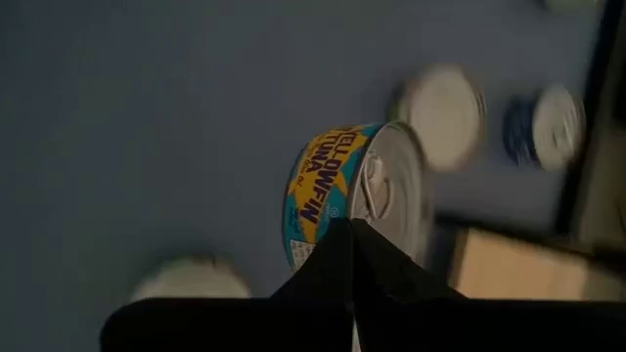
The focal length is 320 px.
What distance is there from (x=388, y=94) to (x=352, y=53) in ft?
0.158

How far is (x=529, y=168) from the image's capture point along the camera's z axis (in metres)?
0.367

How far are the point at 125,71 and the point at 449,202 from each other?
29.8 cm

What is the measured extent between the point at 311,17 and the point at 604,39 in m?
0.387

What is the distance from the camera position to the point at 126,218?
8.19 inches

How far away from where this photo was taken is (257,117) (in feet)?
0.776

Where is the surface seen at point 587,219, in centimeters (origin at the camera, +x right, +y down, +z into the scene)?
(34.0, 4.8, 39.3)

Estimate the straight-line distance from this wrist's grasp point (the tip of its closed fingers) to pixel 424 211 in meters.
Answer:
0.044

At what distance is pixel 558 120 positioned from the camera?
330 mm

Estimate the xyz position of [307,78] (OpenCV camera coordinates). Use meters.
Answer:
(-0.006, -0.080, 0.249)

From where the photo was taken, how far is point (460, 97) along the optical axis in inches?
10.66

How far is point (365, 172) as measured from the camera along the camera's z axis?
0.115m

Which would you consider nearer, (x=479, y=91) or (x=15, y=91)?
(x=15, y=91)

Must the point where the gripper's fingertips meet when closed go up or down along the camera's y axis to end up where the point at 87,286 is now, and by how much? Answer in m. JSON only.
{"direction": "down", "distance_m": 0.050}

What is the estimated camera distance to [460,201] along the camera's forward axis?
327 mm

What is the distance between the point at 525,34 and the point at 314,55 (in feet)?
0.827

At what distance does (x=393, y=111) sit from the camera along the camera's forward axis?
272mm

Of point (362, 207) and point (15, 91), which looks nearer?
point (362, 207)

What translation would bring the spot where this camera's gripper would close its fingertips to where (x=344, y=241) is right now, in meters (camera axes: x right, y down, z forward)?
(-0.003, -0.002, -0.024)

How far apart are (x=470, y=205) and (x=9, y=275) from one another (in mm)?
377

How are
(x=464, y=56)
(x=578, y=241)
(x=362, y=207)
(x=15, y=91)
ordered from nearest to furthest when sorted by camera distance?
(x=362, y=207), (x=15, y=91), (x=464, y=56), (x=578, y=241)

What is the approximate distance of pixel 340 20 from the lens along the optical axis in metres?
0.255

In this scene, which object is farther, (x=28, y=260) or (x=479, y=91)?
(x=479, y=91)

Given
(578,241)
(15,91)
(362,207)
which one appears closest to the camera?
(362,207)

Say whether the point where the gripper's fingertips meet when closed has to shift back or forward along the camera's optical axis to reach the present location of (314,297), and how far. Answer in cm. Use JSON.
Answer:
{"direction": "back", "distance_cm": 5.2}

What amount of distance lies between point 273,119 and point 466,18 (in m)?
0.220

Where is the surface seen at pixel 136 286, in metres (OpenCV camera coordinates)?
(-0.122, 0.072, 0.214)
